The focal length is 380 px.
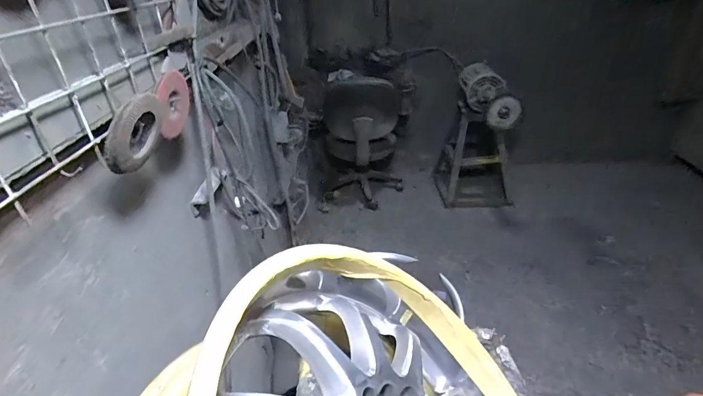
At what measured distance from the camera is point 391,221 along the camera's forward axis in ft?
6.597

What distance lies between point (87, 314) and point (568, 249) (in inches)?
70.17

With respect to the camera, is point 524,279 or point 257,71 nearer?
point 257,71

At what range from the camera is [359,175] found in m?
2.054

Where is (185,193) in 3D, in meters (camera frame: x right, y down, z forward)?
(-0.288, -0.007, 0.668)

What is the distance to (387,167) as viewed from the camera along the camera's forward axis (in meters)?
2.074

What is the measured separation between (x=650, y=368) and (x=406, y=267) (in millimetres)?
883

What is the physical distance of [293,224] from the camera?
1.524 metres

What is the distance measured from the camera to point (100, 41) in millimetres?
433

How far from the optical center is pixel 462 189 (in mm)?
2013

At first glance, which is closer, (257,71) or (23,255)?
(23,255)

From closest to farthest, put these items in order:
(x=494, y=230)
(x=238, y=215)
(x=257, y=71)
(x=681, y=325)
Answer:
(x=238, y=215) → (x=257, y=71) → (x=681, y=325) → (x=494, y=230)

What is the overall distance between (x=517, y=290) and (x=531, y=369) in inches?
13.94

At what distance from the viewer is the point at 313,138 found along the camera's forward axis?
1.929m

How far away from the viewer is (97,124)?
16.19 inches

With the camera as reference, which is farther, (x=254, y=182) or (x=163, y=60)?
(x=254, y=182)

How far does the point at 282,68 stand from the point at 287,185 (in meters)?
0.460

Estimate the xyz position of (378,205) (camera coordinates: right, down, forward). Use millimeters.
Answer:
(147, 38, 2058)

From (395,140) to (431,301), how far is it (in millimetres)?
1488

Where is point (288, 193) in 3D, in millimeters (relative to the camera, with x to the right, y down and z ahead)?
(-249, -18, 1526)

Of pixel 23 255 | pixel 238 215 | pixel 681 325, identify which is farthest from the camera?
pixel 681 325

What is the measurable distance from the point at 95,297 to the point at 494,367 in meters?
0.535

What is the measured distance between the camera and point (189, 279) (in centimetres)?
68.7
